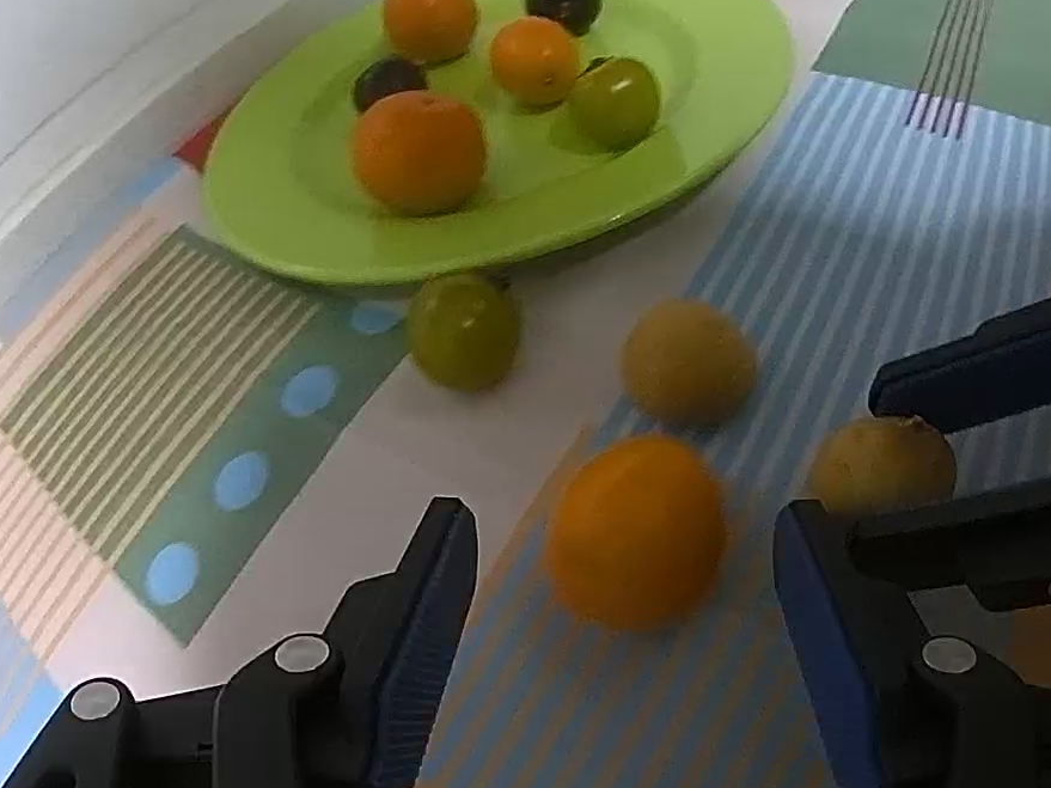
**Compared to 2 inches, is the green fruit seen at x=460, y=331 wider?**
No.

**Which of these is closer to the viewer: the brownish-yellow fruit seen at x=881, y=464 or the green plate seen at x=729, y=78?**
brownish-yellow fruit

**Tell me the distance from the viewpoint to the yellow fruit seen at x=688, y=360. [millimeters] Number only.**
150

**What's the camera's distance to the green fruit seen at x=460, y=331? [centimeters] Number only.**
16.6

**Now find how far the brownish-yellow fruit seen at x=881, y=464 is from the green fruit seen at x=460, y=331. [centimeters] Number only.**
9.7

